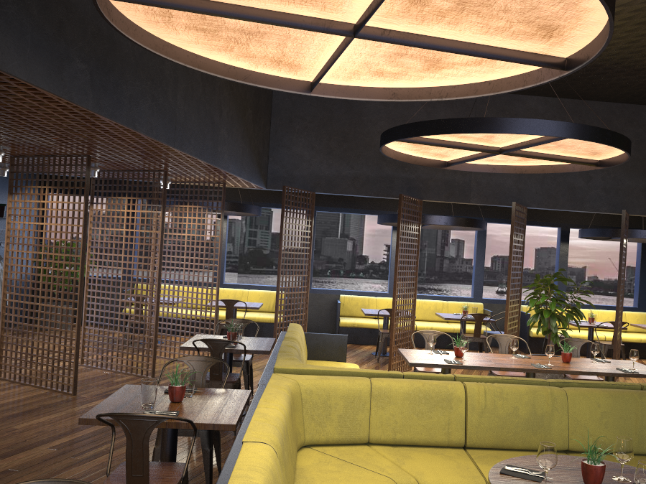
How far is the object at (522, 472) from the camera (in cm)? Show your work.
Opposite edges: (501, 468), (544, 478)
Physical span ~ 21.9 cm
Apparent span = sqrt((544 - 501)**2 + (478 - 468)**2) = 44 px
Focal length ~ 640 px
Distance from the camera = focal length * physical span / apparent span = 640 * 21.9 / 44 = 318.5 cm
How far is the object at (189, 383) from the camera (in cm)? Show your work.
Opposite edges: (190, 369), (188, 397)
Physical span ~ 19.2 cm
Apparent span = sqrt((190 - 188)**2 + (397 - 369)**2) = 28 px
Distance from the camera = focal length * physical span / apparent span = 640 * 19.2 / 28 = 438.9 cm
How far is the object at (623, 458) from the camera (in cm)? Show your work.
Opposite edges: (624, 438), (622, 482)
Physical span ~ 21.8 cm
Apparent span = sqrt((624 - 622)**2 + (482 - 438)**2) = 44 px
Distance from the camera = focal length * physical span / apparent span = 640 * 21.8 / 44 = 317.1 cm
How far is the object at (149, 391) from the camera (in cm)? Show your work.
Opposite edges: (149, 377), (149, 409)
Physical span ~ 19.7 cm
Apparent span = 409 - 377 = 32 px
Distance from the camera = focal length * physical span / apparent span = 640 * 19.7 / 32 = 394.0 cm
